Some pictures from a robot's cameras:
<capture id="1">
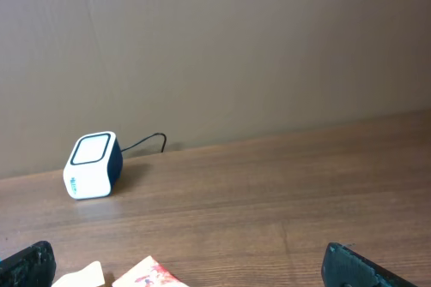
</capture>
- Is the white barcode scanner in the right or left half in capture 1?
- Left
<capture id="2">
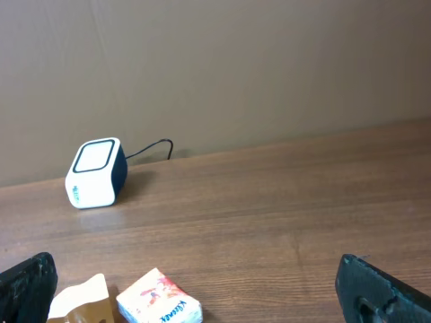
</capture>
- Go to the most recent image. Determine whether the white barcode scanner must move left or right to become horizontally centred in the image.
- Right
